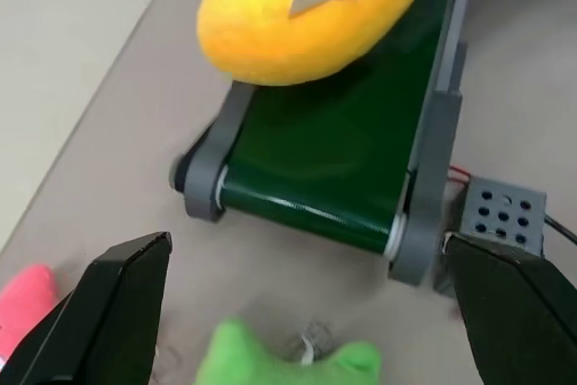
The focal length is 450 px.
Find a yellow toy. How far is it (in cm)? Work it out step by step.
Location: (259, 38)
Endpoints: (198, 14), (401, 14)
Size in pixels = 401 − 198 = 203 px
Actual size ≈ 8.0 cm
Depth = focal length × actual size / size in pixels = 450 × 8.0 / 203 = 17.7 cm
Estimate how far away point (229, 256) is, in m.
0.26
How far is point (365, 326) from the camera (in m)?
0.24
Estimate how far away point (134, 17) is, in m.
0.34
